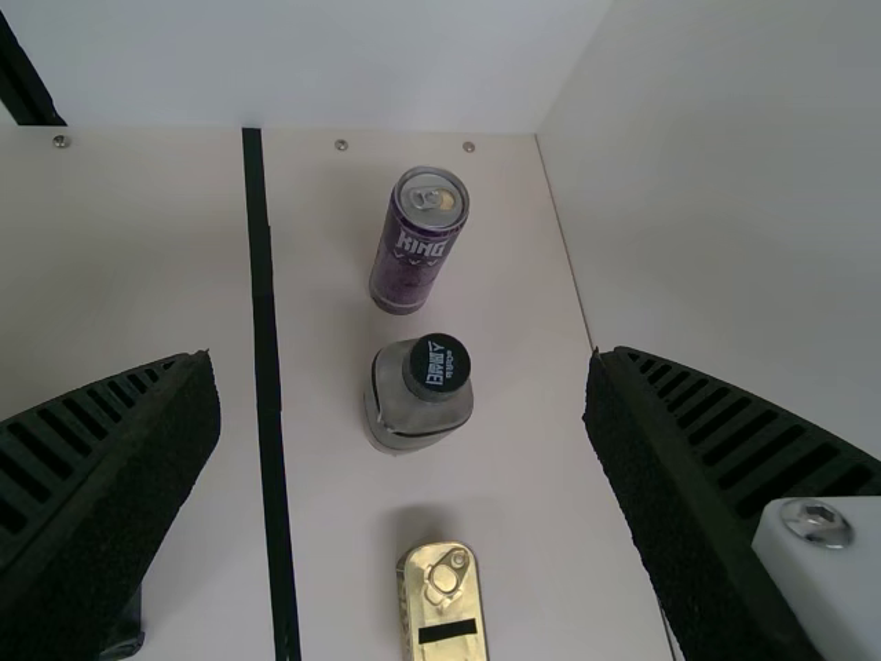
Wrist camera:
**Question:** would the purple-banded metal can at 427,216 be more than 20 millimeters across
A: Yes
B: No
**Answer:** A

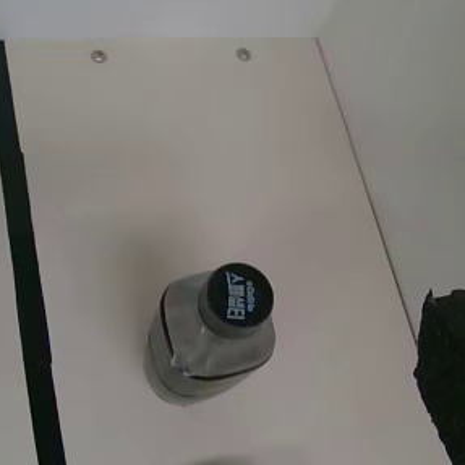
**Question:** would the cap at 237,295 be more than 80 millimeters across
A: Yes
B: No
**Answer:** B

